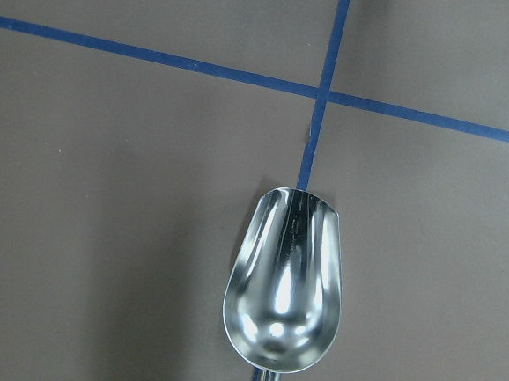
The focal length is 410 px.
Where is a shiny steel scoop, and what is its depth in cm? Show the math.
Pixel: (284, 292)
Endpoints: (228, 283), (340, 283)
Span in the image = 340 - 228 = 112 px
Actual span ~ 9.7 cm
Distance = focal length * actual span / span in the image = 410 * 9.7 / 112 = 35.5 cm
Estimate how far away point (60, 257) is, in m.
0.366
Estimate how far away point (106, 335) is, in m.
0.367
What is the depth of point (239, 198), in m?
0.370
